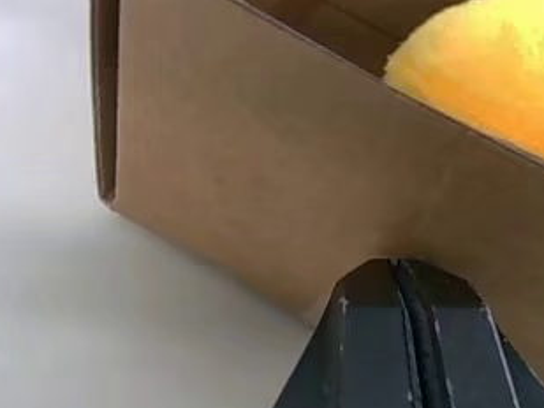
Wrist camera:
Question: Find how much deeper pixel (178, 287) is than pixel (111, 30) in this image.
Options: 0.035 m | 0.071 m
Answer: 0.035 m

Question: Find how much deeper pixel (11, 252) is than pixel (124, 85) in this image.
Options: 0.132 m | 0.064 m | 0.031 m | 0.274 m
Answer: 0.031 m

Question: Between pixel (437, 306) and pixel (178, 287), how far is it?
Options: 0.066 m | 0.040 m
Answer: 0.066 m

Question: Estimate depth: pixel (352, 138).
Options: 0.283 m | 0.046 m | 0.085 m | 0.155 m
Answer: 0.085 m

Question: Where along the depth axis is pixel (437, 306), counting from the camera?
Options: 0.110 m | 0.074 m
Answer: 0.074 m

Question: From where this photo was taken, how far away is pixel (162, 46)?
Options: 0.147 m | 0.090 m | 0.241 m
Answer: 0.090 m

Question: Pixel (11, 252) is how far from pixel (111, 30)?
Options: 0.361 m | 0.193 m | 0.055 m | 0.103 m
Answer: 0.055 m

